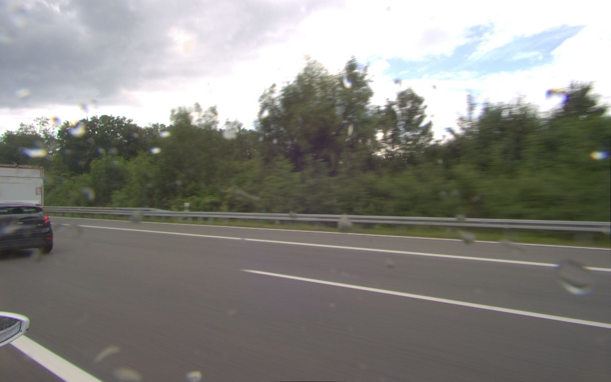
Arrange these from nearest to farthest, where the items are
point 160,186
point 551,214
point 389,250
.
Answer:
point 389,250, point 551,214, point 160,186

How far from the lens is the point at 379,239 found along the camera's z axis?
1158 cm

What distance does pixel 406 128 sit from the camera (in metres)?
30.4

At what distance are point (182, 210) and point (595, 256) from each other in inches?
915

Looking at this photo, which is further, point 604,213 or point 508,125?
point 508,125

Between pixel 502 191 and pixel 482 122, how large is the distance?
53.1ft

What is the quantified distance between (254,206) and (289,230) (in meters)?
9.47

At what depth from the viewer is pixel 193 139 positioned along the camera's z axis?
87.4ft

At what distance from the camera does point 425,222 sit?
12.9m

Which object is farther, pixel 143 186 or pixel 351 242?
pixel 143 186

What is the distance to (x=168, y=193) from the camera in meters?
26.8

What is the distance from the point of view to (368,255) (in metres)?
8.39

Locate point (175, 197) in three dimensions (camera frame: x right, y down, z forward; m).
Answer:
(-11.01, 0.08, 26.31)

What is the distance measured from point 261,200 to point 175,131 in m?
11.8

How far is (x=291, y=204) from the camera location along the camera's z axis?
19.2 meters

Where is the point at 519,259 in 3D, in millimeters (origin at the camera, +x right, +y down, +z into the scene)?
(5228, 1474, 7654)

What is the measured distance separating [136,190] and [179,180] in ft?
21.9

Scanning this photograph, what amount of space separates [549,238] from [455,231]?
4031mm

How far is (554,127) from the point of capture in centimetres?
2335

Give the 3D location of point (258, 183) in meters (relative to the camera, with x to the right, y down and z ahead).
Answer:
(-3.52, -0.94, 23.20)

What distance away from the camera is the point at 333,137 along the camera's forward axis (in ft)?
91.1

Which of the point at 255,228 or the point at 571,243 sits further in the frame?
the point at 255,228

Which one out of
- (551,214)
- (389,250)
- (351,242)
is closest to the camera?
(389,250)
